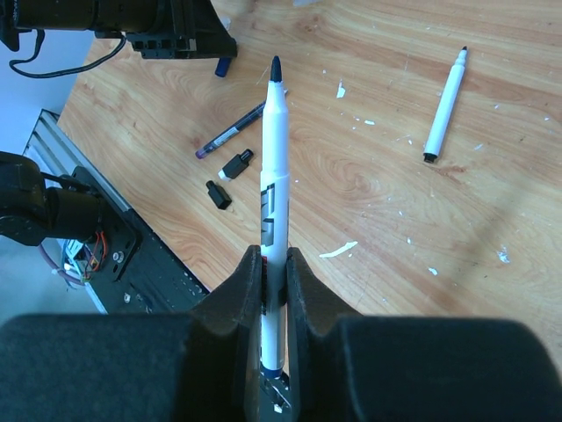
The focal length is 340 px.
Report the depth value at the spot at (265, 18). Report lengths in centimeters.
35.9 centimeters

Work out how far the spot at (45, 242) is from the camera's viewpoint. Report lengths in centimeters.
53.0 centimeters

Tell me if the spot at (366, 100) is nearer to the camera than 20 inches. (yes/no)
yes

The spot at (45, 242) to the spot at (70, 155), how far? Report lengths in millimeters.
142 millimeters

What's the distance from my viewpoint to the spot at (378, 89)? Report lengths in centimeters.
27.8 centimeters

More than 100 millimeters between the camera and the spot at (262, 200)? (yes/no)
yes

